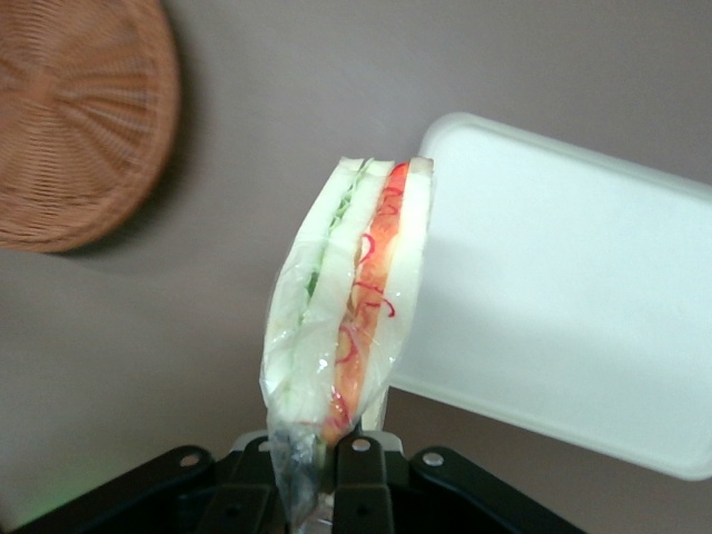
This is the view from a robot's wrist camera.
- am i right that the spot at pixel [496, 365] is further from camera than the wrapped sandwich at [344, 334]
- Yes
- How far away does the spot at pixel [606, 96] sit from the point where this was shot? A rough figure will do.
- Roughly 376 mm
- Let me know the depth of the spot at pixel [30, 96]. A rough figure will do.
- Roughly 404 mm
- Which is the more faraway one, the spot at pixel [384, 105] or the spot at pixel [117, 421]?
- The spot at pixel [117, 421]
- Tell me how far into the scene the spot at pixel [40, 126] sits, measured from the camera. A rough figure will do.
- Roughly 409 mm
- What's the camera depth reading for the spot at pixel [583, 318]? A rough figure will do.
- Roughly 412 mm
